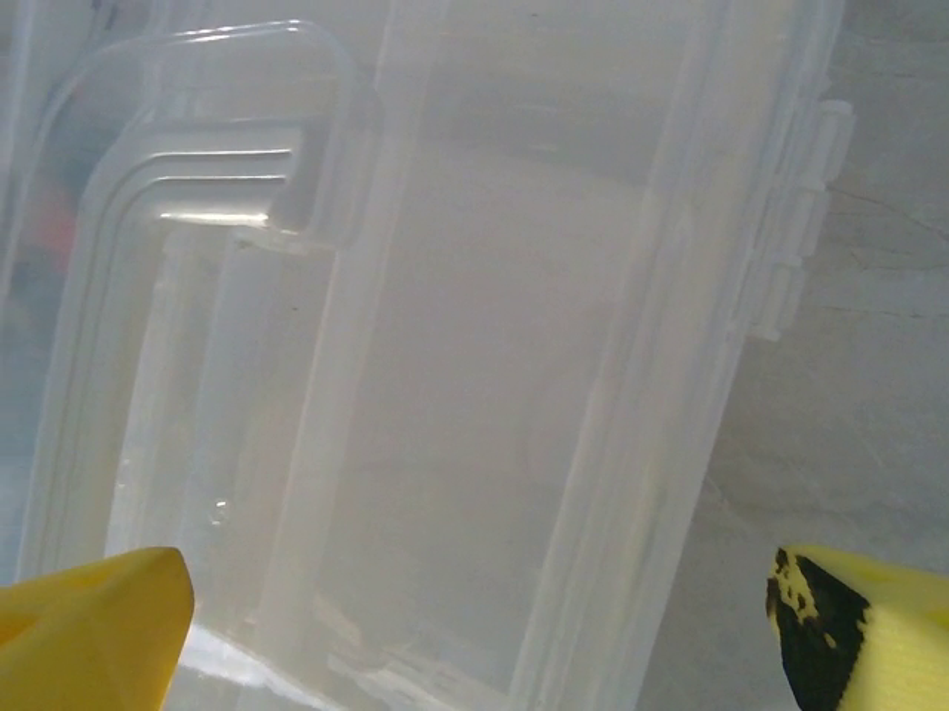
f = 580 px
For alignment with the translucent case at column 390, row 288, the direction of travel is left.
Moving straight along its axis, the tool tip reaches the level of the translucent case after 14.4 cm.
